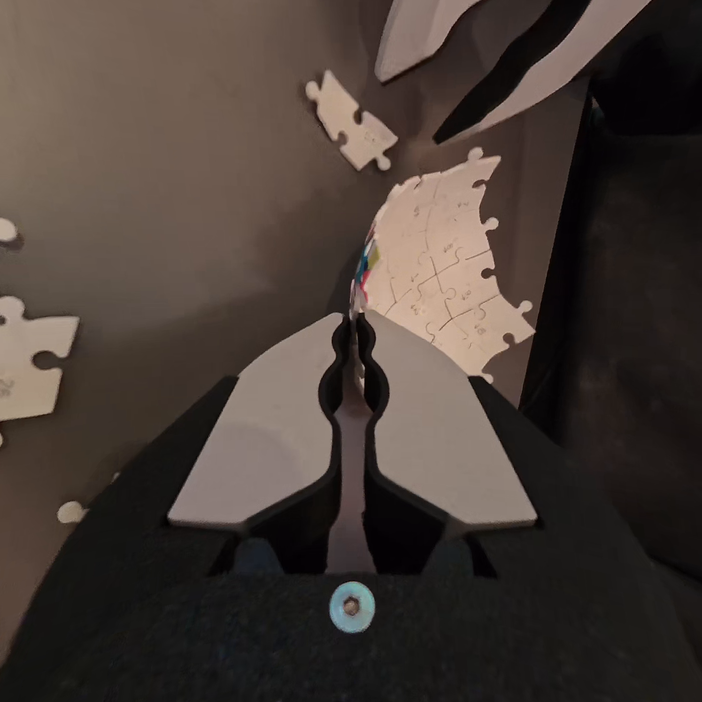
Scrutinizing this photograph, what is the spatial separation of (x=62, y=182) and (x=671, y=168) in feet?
1.091

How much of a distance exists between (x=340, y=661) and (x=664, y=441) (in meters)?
0.270

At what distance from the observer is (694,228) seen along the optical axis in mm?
229

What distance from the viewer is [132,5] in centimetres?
11.3

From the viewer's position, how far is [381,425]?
8.1cm

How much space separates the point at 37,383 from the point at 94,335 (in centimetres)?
1.9

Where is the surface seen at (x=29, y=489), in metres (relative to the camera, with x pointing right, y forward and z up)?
(-0.088, 0.107, -0.038)

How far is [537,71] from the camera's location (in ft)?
0.473

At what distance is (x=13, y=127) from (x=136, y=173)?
1.12 inches

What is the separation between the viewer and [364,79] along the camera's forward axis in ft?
0.535

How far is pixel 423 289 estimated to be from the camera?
18.4cm

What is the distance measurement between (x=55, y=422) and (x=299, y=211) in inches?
4.19

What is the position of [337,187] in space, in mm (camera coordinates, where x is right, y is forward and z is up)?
(-6, 159, 69)

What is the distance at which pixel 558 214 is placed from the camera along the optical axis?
0.866ft

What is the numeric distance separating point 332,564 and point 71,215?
162 millimetres

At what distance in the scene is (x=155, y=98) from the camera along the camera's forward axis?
119 mm

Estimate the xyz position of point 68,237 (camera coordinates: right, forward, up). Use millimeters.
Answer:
(-80, 108, 32)

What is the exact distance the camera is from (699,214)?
0.229 meters
